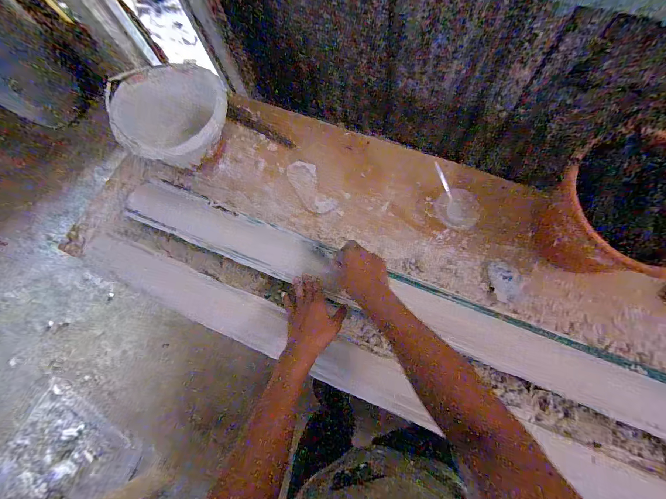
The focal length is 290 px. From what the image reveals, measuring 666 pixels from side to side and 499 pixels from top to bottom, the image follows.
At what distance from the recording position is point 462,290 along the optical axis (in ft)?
2.288

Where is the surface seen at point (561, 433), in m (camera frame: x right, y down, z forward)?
(0.453, 0.365, 0.584)

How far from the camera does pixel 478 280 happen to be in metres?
0.703

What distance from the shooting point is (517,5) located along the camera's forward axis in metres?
0.648

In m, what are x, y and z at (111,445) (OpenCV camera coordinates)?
(-1.111, 0.981, 1.476)

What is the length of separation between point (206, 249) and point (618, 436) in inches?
38.22

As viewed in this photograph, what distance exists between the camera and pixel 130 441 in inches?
56.04

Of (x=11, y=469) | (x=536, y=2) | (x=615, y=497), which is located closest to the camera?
(x=615, y=497)

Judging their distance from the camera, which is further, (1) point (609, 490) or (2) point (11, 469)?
(2) point (11, 469)

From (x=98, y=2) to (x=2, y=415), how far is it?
2058 millimetres

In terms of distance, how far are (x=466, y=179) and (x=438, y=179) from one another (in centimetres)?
6.6

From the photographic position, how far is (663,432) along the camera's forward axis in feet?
1.911

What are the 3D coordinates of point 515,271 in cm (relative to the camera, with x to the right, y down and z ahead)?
(42.7, 5.2, 68.8)

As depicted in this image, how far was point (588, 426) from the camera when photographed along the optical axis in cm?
57.9

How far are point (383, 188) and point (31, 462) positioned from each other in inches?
87.74

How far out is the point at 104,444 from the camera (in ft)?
4.946

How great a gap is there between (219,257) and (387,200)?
0.447 metres

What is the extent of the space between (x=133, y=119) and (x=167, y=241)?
12.69 inches

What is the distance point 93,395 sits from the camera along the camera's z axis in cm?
160.4

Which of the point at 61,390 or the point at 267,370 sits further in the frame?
the point at 61,390

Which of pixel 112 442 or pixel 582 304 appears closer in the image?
pixel 582 304

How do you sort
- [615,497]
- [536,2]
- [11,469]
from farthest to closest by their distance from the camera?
1. [11,469]
2. [536,2]
3. [615,497]

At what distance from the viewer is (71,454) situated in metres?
1.469
